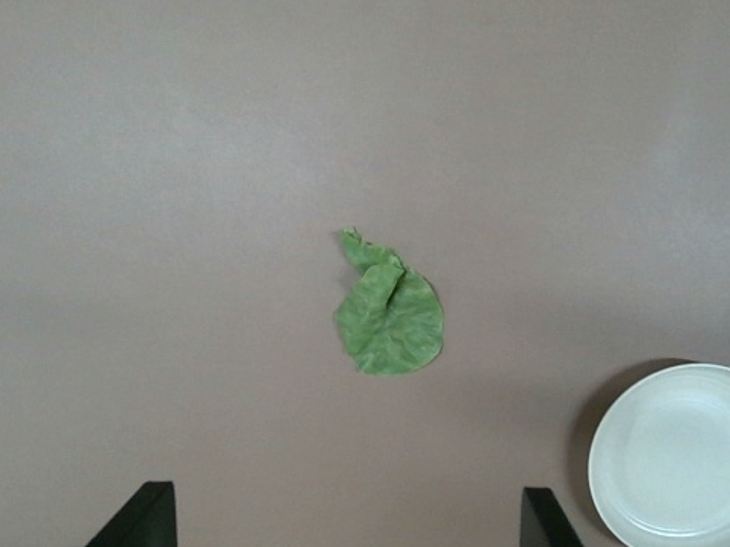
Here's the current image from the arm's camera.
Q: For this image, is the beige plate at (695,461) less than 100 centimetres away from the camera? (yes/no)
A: yes
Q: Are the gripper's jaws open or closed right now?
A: The gripper is open, with its two jaws spread wide apart.
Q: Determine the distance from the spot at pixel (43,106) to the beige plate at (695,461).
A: roughly 72.0 centimetres
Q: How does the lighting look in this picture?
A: Soft and fairly even, slightly dim
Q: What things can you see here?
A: A green leaf, a white plate, two dark gripper fingers, a plain greyish-brown surface
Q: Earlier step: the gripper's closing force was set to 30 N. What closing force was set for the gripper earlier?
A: 30 N
